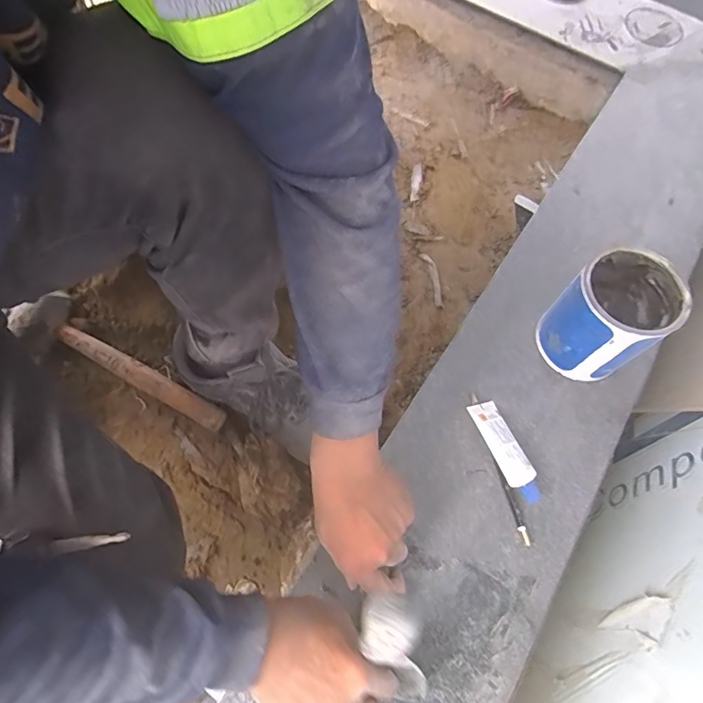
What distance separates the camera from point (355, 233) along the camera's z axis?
0.27 metres

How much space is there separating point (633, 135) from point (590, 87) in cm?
22.0

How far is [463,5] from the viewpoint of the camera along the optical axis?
886 millimetres

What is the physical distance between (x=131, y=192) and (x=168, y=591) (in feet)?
0.82

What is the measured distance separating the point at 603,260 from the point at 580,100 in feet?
1.97

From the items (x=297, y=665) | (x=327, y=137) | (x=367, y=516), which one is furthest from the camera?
(x=367, y=516)

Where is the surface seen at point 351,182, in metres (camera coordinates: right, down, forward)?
(0.000, -0.093, 0.253)

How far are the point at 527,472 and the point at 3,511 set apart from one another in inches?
17.55

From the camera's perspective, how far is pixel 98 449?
1.265 feet

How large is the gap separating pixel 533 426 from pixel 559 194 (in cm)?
35.9

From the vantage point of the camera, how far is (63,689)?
0.810 ft

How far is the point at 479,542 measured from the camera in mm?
456

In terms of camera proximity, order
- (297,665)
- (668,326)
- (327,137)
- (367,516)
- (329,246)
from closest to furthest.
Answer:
(327,137), (329,246), (297,665), (367,516), (668,326)

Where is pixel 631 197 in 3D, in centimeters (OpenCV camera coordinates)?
(39.8, -21.9, 64.9)

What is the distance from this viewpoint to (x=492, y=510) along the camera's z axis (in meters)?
0.47

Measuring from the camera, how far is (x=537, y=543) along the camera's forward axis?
0.46 metres

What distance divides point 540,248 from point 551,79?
50.1 centimetres

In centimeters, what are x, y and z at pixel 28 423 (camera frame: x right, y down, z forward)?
(-25.7, 5.8, 36.5)

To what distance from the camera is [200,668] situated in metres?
0.29

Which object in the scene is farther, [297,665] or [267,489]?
[267,489]

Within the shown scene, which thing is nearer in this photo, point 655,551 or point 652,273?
point 652,273

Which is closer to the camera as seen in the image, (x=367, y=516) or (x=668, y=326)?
(x=367, y=516)

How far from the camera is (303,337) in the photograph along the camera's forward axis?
1.029 feet
